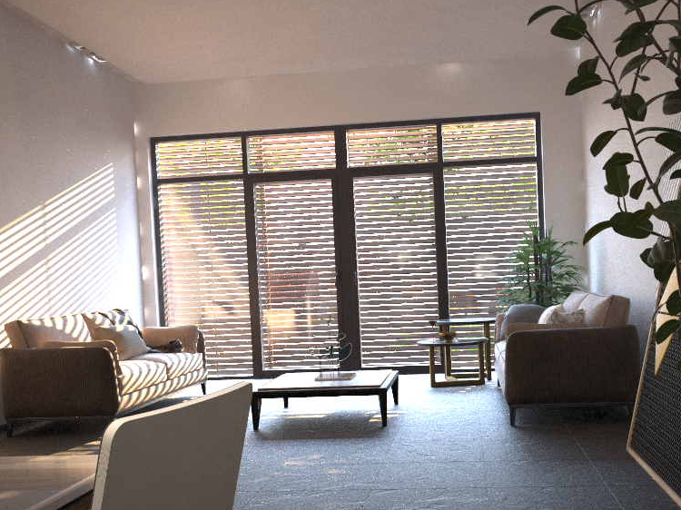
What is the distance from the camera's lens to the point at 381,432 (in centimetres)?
570

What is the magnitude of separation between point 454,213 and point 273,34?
2.94 m

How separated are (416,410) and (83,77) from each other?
4.86 meters

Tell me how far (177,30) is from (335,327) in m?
3.74

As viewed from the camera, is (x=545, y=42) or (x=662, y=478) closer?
(x=662, y=478)

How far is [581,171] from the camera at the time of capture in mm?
8897

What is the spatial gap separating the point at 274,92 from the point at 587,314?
4.95 metres

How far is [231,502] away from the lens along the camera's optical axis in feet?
4.69

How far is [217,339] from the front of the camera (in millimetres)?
9656

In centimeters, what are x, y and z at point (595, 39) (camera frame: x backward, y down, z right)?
(-792, -210, 249)

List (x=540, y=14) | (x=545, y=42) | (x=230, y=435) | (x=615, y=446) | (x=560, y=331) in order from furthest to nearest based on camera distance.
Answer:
(x=545, y=42), (x=560, y=331), (x=615, y=446), (x=540, y=14), (x=230, y=435)

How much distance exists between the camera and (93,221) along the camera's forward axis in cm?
848

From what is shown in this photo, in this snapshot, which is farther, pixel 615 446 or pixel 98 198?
pixel 98 198

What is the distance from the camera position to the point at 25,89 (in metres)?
7.36

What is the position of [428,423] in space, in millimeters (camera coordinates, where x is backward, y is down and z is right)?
(-5964, 1269, 660)

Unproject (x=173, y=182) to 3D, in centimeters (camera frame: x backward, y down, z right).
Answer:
(-972, -85, -197)

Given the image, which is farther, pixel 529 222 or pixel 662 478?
pixel 529 222

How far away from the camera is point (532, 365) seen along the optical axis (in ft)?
18.5

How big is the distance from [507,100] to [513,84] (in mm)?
181

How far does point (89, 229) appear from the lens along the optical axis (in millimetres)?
8366

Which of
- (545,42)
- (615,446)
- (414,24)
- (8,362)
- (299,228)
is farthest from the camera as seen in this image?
(299,228)

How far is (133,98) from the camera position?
970 centimetres

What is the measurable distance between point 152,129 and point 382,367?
388cm
